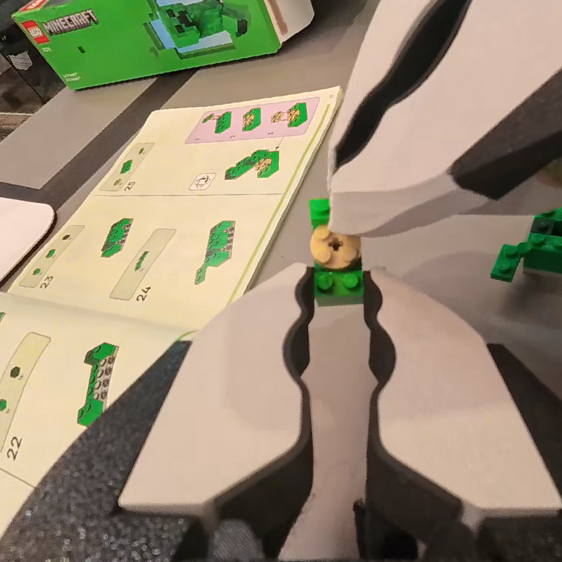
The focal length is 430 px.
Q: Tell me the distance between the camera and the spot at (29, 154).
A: Approximately 44.8cm.
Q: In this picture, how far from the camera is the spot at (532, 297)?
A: Approximately 15.9cm.
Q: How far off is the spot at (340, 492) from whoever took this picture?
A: Approximately 14.6cm.
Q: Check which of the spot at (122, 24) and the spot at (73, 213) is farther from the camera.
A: The spot at (122, 24).
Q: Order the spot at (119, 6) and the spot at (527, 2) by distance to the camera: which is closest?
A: The spot at (527, 2).
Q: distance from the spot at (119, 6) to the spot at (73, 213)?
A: Approximately 20.1cm.
